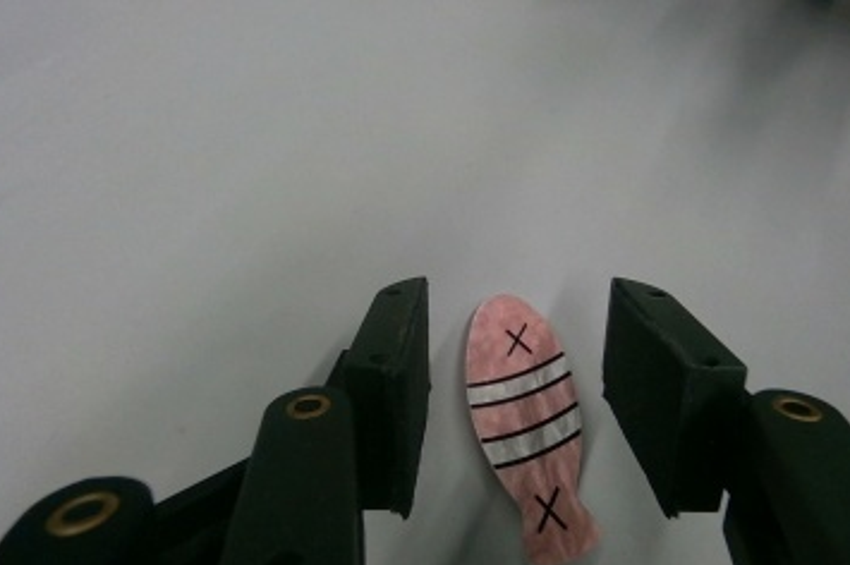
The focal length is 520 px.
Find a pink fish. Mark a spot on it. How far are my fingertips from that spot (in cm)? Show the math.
Where the fingertips would meet: pixel (518, 322), depth ≈ 11.4 cm
Pink fish: pixel (520, 393), depth ≈ 11.2 cm
Forward = object depth − fingertip depth = 11.2 − 11.4 = -0.2 cm
Right of the fingertips ≈ 0.0 cm
Down from the fingertips ≈ 1.5 cm
Total distance = √(forward² + right² + down²) = √((-0.2)² + 0.0² + 1.5²) = 1.5 cm
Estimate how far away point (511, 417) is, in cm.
10.9
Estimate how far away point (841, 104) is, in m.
0.19
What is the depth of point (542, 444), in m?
0.11
